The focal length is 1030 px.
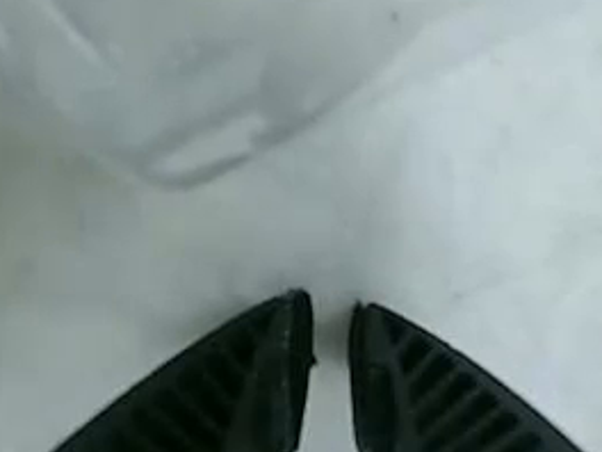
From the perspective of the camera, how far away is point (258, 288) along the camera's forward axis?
0.14 metres

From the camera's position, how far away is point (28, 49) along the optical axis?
0.13 metres

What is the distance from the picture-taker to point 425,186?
0.433 feet

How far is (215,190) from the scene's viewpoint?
13.5 centimetres

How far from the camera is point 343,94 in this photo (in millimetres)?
128

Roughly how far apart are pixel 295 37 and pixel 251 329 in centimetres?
3.6

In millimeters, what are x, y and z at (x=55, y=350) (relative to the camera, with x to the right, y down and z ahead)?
(-34, 17, 146)

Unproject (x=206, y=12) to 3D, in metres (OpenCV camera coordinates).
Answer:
(-0.011, -0.025, 0.124)

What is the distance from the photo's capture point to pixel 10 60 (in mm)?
130

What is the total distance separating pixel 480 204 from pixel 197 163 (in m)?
0.04

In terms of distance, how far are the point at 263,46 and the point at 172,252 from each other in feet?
0.10

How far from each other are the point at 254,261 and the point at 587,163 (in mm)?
46

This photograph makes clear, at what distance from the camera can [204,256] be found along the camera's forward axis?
0.454 ft

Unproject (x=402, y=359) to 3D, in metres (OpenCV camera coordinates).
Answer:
(0.012, 0.016, 0.123)

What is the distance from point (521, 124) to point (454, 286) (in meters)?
0.03

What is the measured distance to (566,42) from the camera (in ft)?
0.40

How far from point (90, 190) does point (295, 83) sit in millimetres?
31

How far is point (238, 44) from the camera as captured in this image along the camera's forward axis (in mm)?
125
